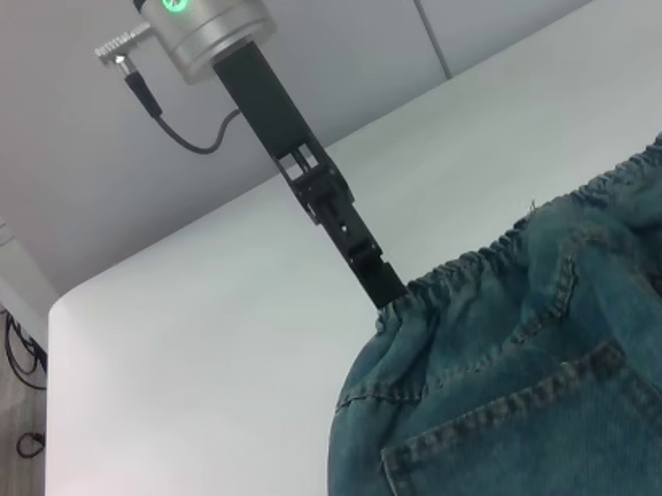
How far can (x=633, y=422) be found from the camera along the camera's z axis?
1.185 feet

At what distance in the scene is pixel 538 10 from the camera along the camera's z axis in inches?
33.09

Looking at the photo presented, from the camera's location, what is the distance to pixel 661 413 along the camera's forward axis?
35.7 centimetres

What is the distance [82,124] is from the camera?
79.6 cm

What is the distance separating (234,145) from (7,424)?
5.410 feet

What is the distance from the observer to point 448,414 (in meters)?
0.416

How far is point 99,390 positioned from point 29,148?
0.843 feet

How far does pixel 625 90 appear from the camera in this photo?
65.0 centimetres

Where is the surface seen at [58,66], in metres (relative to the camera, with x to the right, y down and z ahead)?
(-0.210, -0.140, 0.772)

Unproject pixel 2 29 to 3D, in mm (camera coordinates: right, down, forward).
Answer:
(-245, -164, 752)

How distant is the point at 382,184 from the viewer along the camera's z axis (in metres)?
0.706

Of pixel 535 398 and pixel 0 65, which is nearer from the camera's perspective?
pixel 535 398

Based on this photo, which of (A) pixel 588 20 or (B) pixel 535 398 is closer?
(B) pixel 535 398

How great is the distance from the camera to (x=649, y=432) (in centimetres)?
35.3

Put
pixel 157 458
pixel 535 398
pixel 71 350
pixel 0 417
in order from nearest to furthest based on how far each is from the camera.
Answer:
1. pixel 535 398
2. pixel 157 458
3. pixel 71 350
4. pixel 0 417

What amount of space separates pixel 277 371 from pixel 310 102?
34.1 centimetres

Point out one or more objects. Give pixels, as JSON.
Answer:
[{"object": "gathered band", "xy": [504, 248]}]

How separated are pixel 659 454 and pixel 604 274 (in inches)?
4.11
